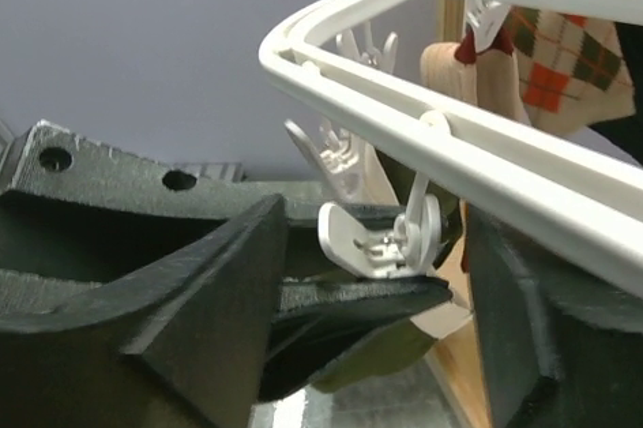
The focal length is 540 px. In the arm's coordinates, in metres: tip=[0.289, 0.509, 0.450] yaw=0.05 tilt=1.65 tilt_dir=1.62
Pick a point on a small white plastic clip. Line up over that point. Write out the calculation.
Small white plastic clip: at (403, 251)
Where the gripper would land: (376, 238)
Offset right in the picture ≈ 0.008 m
Offset up in the picture ≈ -0.004 m
Picture right, in the arm's axes = (cos(yaw), sin(yaw)) = (cos(0.05), sin(0.05)) = (0.999, 0.050)
Picture up, in the arm's axes = (-sin(yaw), cos(yaw)) = (-0.050, 0.999)
Move = offset right × picture right + offset up × picture up = 0.008 × (0.999, 0.050) + (-0.004) × (-0.050, 0.999) = (0.008, -0.004) m
Target = tip + move = (0.289, 0.509) + (0.008, -0.004) = (0.297, 0.505) m
Length of the move = √(0.008² + (-0.004)²) = 0.009 m
Lined up before the move (within 0.02 m)? 0.009 < 0.02, so yes
